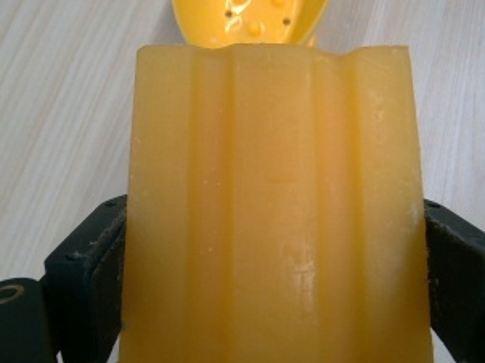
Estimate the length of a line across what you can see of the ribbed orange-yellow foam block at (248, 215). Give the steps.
Actual size ≈ 6.5 cm
Edge pixels: (127, 215), (421, 215)
Size in the image = 421 − 127 = 294 px
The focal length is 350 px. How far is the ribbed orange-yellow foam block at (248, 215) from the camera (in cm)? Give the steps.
Depth = focal length × actual size ÷ size in the image = 350 × 6.5 ÷ 294 = 7.7 cm
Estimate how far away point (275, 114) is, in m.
0.077
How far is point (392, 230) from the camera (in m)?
0.076
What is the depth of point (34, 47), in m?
0.224
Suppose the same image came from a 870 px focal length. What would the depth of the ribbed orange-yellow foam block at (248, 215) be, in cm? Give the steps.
Depth = focal length × actual size ÷ size in the image = 870 × 6.5 ÷ 294 = 19.2 cm
